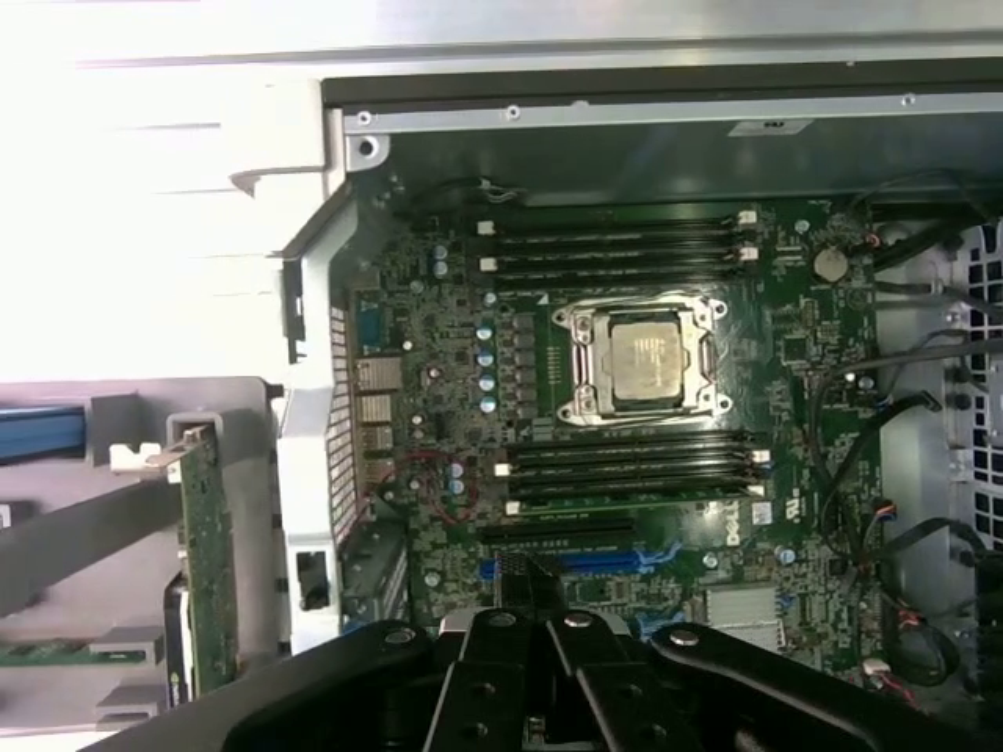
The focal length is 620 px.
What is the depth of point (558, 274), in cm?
35.5
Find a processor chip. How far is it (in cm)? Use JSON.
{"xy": [646, 351], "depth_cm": 35.2}
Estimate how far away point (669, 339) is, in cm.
35.3
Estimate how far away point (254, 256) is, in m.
0.37
